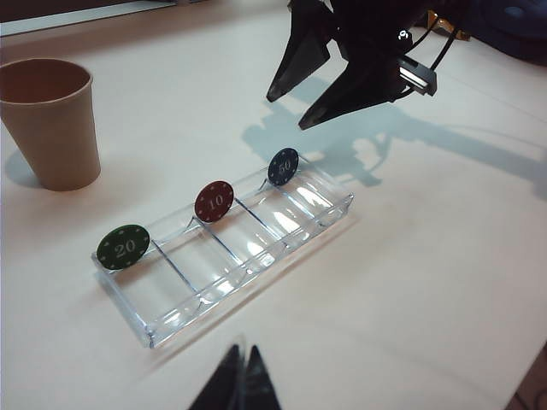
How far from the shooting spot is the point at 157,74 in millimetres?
508

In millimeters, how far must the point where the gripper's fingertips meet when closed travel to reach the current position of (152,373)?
175

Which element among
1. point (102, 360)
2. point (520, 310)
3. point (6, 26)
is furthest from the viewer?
point (6, 26)

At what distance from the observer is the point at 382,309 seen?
0.291 m

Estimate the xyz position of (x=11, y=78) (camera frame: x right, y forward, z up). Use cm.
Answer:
(-21.3, 30.7, 10.1)

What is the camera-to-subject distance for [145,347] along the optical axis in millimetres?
253

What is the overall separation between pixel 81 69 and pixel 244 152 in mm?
164

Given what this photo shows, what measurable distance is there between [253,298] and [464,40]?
668mm

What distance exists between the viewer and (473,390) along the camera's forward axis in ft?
0.833

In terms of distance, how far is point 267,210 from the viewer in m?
0.350

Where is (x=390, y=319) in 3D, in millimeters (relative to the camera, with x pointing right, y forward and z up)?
(80, 285, -84)

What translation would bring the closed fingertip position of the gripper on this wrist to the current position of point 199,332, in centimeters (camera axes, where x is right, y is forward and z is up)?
(-4.6, 16.8, -4.8)

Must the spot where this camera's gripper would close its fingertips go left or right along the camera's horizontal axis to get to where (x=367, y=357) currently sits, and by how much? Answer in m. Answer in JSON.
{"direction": "right", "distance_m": 0.068}

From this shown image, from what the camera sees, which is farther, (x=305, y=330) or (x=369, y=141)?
(x=369, y=141)

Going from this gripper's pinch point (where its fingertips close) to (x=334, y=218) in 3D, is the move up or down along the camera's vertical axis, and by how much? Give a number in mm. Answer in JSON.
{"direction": "up", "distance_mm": 27}

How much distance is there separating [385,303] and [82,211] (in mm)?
259

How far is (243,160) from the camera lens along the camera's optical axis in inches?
15.83

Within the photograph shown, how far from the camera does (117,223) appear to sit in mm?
324

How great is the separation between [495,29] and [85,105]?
2.282ft

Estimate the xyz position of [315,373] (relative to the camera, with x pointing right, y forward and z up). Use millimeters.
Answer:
(23, 251, -108)

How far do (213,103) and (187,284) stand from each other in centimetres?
26.1

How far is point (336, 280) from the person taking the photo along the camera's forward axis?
305 mm

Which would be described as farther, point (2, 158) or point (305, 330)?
point (2, 158)

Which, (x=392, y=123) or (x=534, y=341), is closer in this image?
(x=534, y=341)

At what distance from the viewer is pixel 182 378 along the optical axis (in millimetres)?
241

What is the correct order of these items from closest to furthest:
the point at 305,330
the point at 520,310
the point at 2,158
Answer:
the point at 305,330 → the point at 520,310 → the point at 2,158

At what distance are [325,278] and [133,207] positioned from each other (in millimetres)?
175
